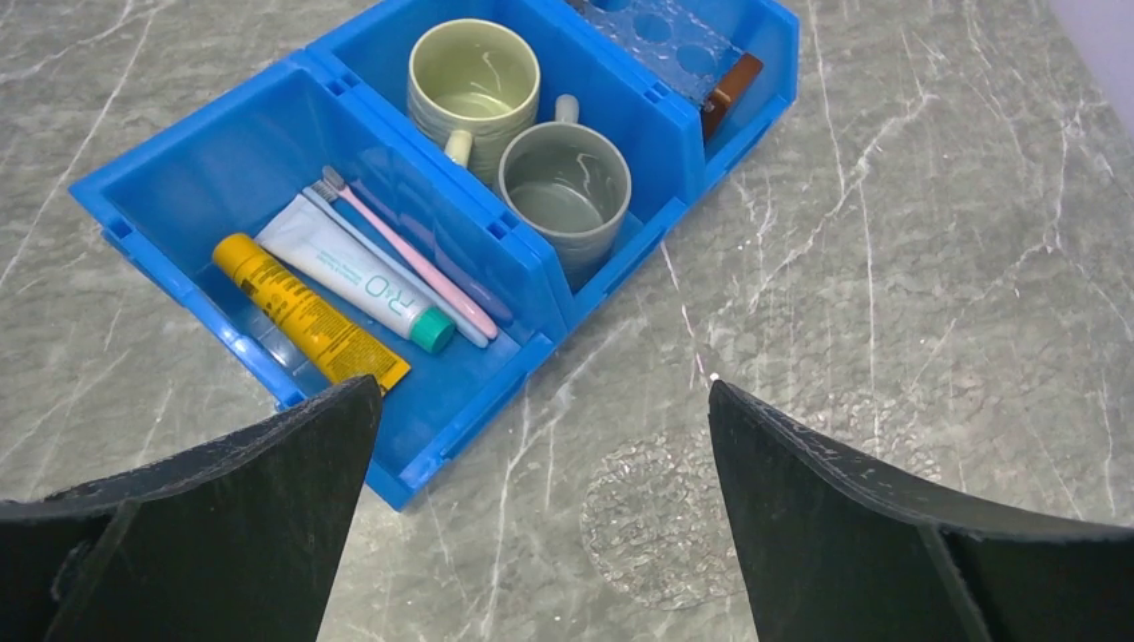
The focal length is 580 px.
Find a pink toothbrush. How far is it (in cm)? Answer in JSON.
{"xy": [332, 183], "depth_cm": 43.7}
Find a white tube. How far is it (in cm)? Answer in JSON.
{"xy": [301, 237], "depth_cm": 41.3}
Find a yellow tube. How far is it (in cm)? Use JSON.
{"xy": [348, 355], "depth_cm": 38.9}
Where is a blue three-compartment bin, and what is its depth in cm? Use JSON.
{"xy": [198, 186], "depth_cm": 35.1}
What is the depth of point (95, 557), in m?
0.061
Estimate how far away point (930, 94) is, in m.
0.613
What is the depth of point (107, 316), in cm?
38.7
